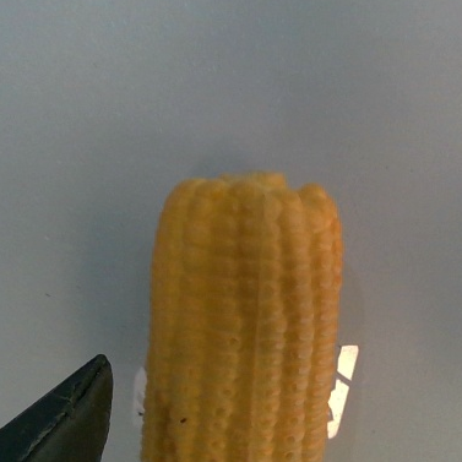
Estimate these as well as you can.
**Quick one: lateral offset from the jaws to the corn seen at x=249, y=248? (Unit: centimetres)**
1.3 cm left

**As viewed from the wrist camera, by how much is the corn above or below the gripper's line? (Unit: centimetres)**
1.8 cm up

**How much reach is still needed along the approach axis to get level with the corn?
Options: 1.1 cm | 2.2 cm**
2.2 cm

